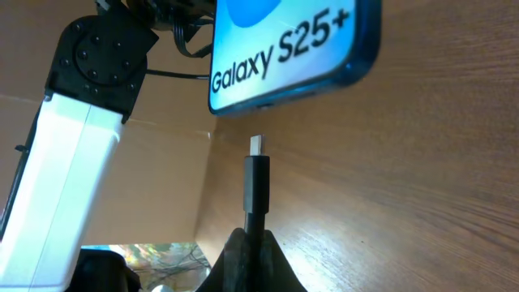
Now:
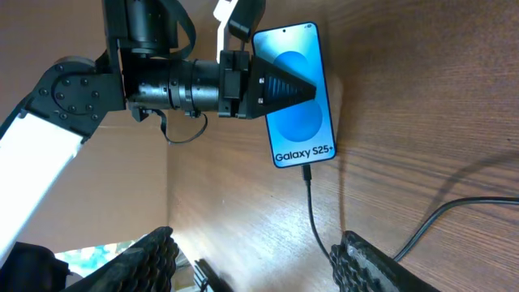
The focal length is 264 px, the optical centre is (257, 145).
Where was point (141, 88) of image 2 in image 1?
moved
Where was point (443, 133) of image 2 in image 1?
out of view
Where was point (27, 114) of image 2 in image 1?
moved
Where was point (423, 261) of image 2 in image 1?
out of view
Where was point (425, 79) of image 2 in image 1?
out of view
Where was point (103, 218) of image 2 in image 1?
[135, 217]
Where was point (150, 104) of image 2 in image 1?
moved
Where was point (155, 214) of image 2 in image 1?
[185, 220]
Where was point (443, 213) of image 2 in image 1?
out of view
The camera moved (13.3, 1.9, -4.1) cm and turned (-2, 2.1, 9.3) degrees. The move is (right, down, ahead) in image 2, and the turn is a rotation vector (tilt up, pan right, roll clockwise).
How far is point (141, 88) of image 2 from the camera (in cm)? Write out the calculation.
Match in image 1: it moved, so can't triangulate
Depth ≈ 27.8 cm
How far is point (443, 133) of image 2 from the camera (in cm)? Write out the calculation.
Match in image 1: out of view, so can't triangulate
Depth ≈ 22.0 cm
